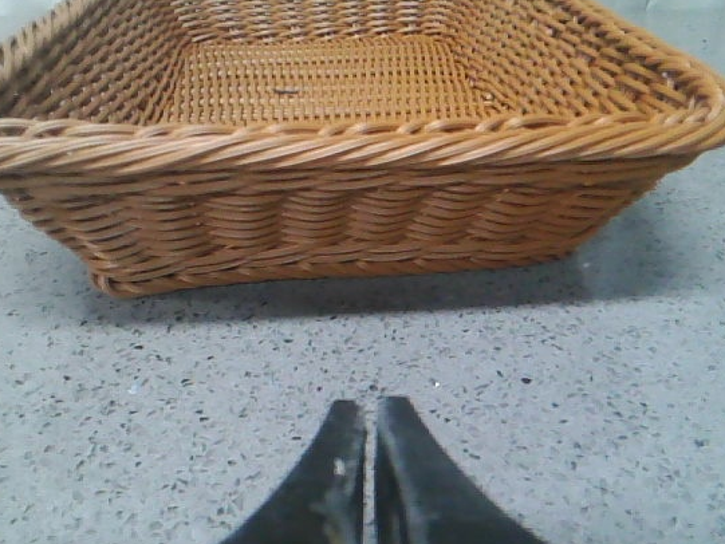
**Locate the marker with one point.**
No marker in view

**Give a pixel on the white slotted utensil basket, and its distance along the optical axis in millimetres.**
Not found

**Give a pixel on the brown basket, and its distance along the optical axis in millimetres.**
(341, 142), 171 mm

